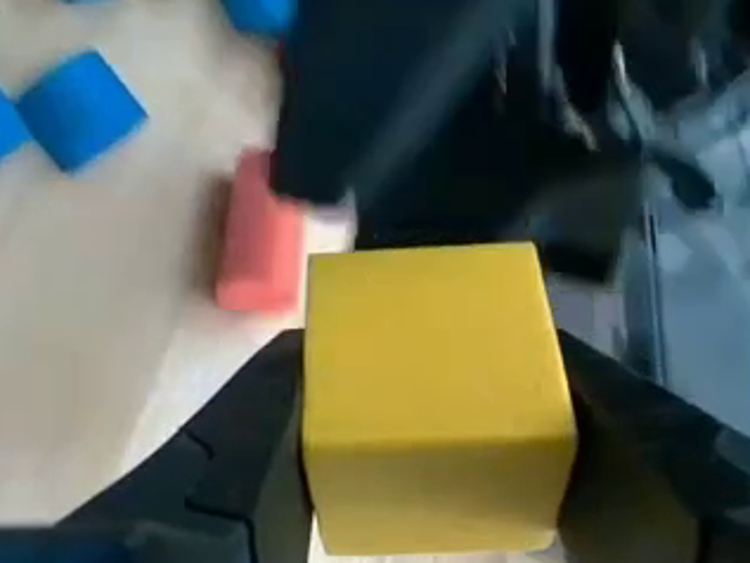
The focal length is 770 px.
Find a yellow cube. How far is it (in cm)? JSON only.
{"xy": [434, 389], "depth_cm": 9.0}
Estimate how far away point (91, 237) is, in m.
0.26
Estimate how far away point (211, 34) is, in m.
0.34
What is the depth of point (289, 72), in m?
0.10
